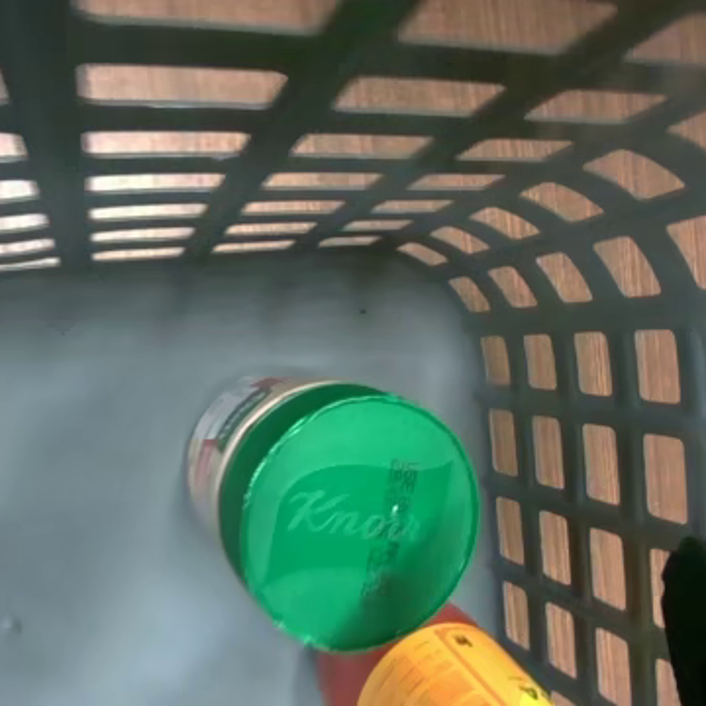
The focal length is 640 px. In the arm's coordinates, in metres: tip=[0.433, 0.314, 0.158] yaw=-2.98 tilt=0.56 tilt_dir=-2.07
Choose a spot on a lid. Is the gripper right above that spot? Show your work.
Lid: pixel (359, 518)
Where the gripper would land: (241, 491)
Gap right in the image ≈ 0.028 m
Gap up in the image ≈ -0.008 m
Image right, in the arm's axes = (cos(yaw), sin(yaw)) = (cos(-2.98), sin(-2.98)) = (-0.987, -0.161)
Image up, in the arm's axes = (-sin(yaw), cos(yaw)) = (0.161, -0.987)
Move = gap right * image right + gap up * image up = 0.028 * (-0.987, -0.161) + (-0.008) * (0.161, -0.987) = (-0.029, 0.003) m
Goal = tip + move = (0.433, 0.314) + (-0.029, 0.003) = (0.404, 0.317) m
Length of the move = sqrt((-0.029)^2 + 0.003^2) = 0.029 m
Lined up (within 0.02 m)? 0.029 >= 0.02, so no
